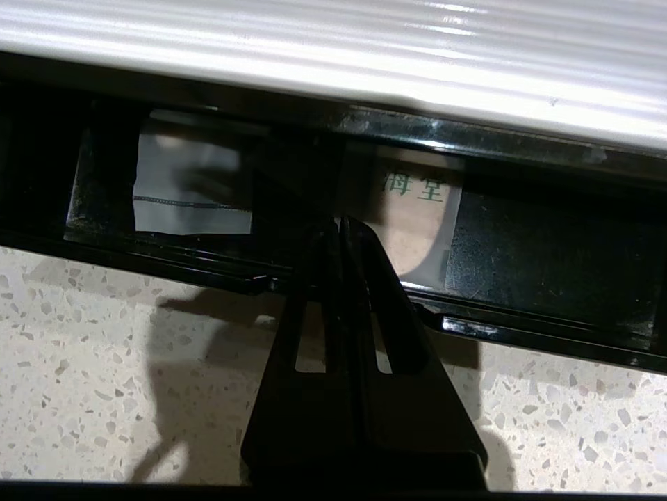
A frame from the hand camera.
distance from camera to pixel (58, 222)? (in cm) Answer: 15.0 centimeters
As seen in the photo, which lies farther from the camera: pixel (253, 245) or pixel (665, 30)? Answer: pixel (253, 245)
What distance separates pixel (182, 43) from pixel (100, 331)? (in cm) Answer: 11.1 centimeters
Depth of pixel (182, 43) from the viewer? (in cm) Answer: 9.5 centimeters
